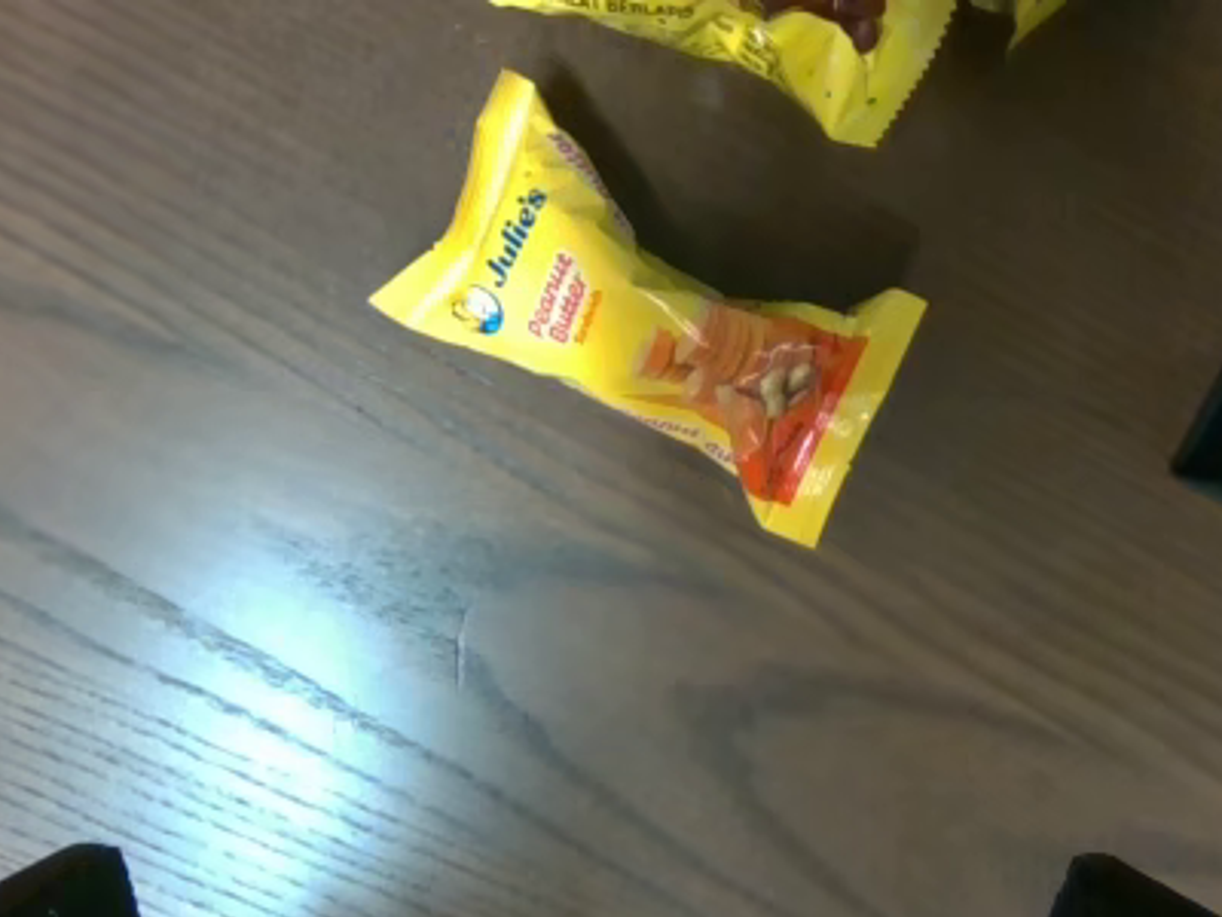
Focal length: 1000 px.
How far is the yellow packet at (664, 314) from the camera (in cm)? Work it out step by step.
Real size ≈ 10.9 cm
Endpoints: (460, 200), (865, 426)
Size in pixels = √((865 - 460)² + (426 - 200)²) = 464 px
Distance = focal length · real size / size in pixels = 1000 · 10.9 / 464 = 23.5 cm
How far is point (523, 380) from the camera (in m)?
0.259
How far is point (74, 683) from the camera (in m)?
0.268
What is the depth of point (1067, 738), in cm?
27.9
